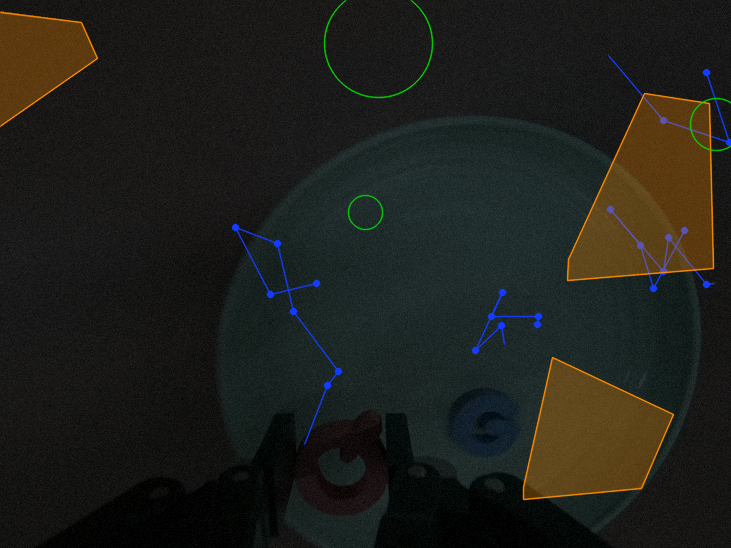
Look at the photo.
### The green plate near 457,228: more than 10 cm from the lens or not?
yes

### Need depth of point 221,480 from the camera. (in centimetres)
11.5 cm

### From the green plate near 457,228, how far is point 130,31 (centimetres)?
15.5 cm

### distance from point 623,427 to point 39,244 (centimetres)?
26.9 cm

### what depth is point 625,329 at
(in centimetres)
19.7 cm

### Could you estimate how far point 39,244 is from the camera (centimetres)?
18.6 cm

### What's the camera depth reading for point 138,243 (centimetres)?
18.8 cm

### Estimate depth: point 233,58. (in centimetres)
17.8 cm

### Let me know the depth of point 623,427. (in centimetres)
19.9 cm

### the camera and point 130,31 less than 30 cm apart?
yes

